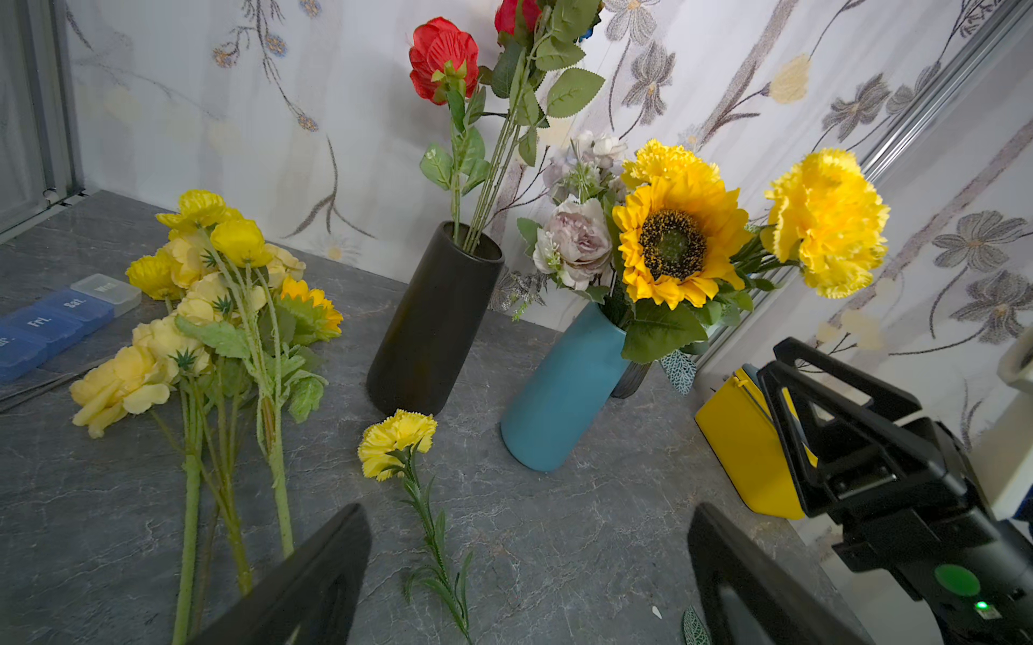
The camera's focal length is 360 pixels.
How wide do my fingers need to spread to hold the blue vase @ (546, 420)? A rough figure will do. 82 millimeters
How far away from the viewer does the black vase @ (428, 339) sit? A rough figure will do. 355 millimeters
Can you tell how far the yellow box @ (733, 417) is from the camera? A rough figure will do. 685 millimeters
